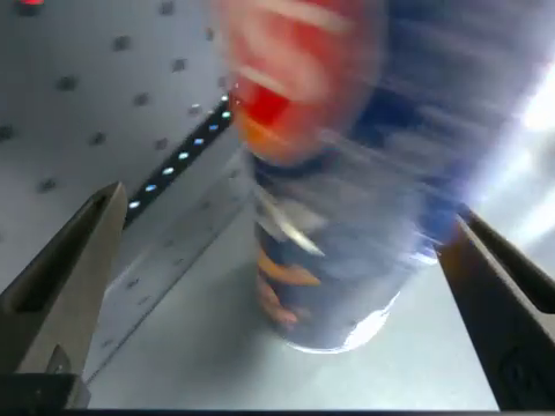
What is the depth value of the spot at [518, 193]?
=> 244 millimeters
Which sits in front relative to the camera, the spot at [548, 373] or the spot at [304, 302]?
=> the spot at [548, 373]
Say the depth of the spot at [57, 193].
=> 118 millimeters
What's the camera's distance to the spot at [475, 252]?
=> 99 millimeters
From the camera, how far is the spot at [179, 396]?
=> 166 millimeters
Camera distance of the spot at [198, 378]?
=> 171 millimeters
